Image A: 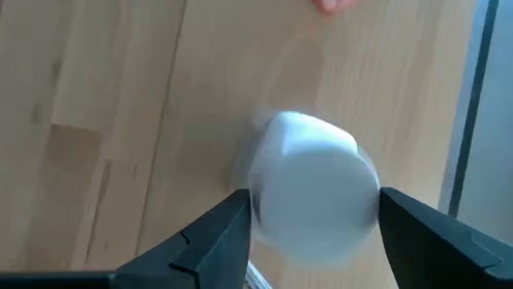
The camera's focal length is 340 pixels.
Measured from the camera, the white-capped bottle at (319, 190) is 101 mm away.
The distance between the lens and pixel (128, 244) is 311 mm.
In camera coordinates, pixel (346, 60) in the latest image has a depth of 201 mm.
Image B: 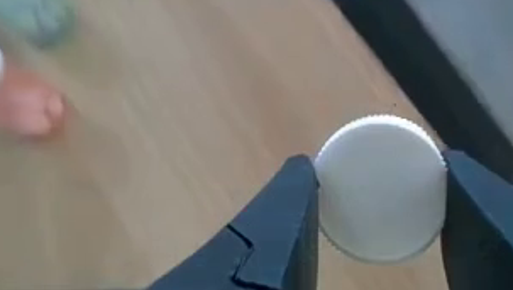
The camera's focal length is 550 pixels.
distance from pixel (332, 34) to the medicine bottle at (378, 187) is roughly 146 mm
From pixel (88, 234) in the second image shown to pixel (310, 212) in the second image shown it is 166 mm.
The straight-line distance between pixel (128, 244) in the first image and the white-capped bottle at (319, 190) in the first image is 260 mm.
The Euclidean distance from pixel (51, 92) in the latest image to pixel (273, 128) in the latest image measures 92 mm.
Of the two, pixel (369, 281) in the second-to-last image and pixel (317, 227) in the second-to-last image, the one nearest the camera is pixel (317, 227) in the second-to-last image.
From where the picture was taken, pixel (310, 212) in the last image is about 83 mm away.
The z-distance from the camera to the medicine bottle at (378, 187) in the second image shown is 103 mm.
